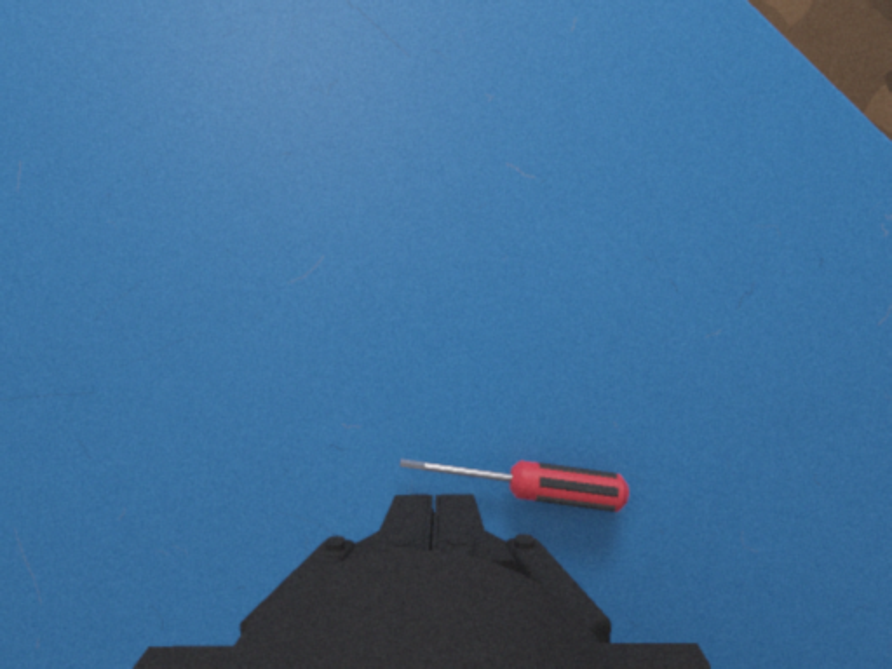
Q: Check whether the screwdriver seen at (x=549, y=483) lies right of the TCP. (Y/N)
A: Y
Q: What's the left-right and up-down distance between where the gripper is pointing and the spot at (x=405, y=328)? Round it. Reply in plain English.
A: For a straight-on approach to the spot at (x=405, y=328), shift the end effector 1cm left and 4cm up.
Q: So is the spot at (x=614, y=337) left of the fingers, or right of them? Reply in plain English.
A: Compared with the jaws, the spot at (x=614, y=337) is off to the right.
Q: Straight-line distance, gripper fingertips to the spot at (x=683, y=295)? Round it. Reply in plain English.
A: From the end effector fingertips to the spot at (x=683, y=295) it is 13cm.
